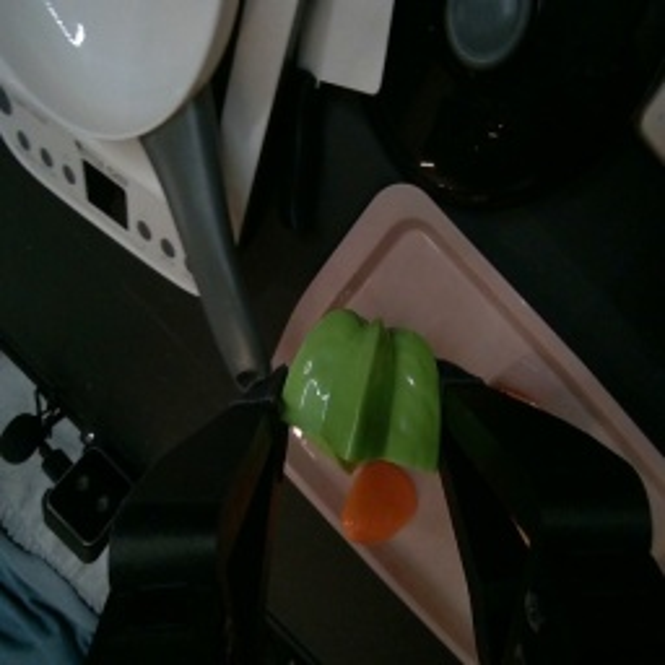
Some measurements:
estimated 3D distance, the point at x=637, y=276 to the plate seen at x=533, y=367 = 2.0 inches.
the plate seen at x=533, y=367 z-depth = 7.6 inches.
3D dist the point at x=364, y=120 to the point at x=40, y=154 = 7.0 inches.
